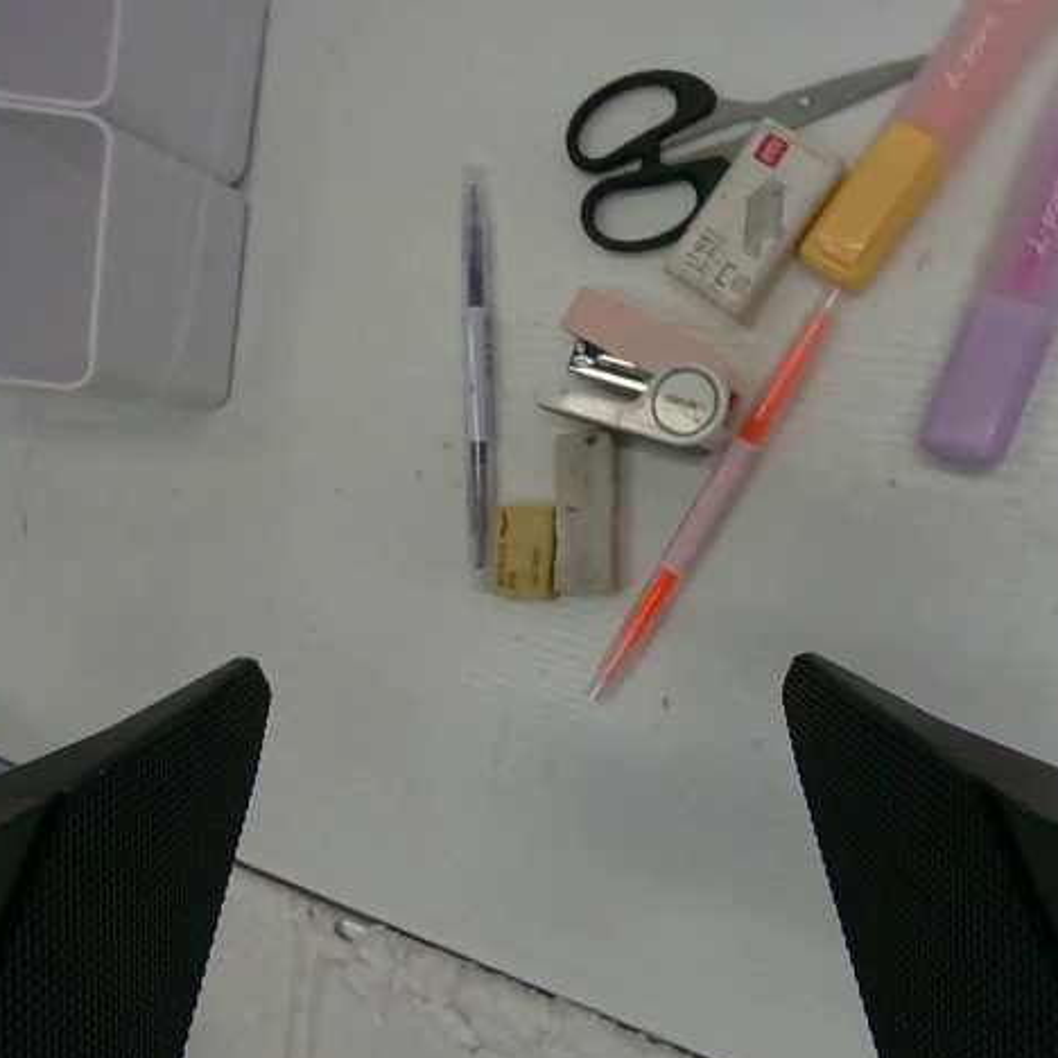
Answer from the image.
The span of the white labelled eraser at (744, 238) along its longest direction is 0.054 meters.
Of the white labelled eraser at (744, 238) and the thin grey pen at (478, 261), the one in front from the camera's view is the white labelled eraser.
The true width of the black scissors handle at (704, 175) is 0.028 meters.
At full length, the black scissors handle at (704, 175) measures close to 0.046 meters.
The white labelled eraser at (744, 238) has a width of 0.031 meters.
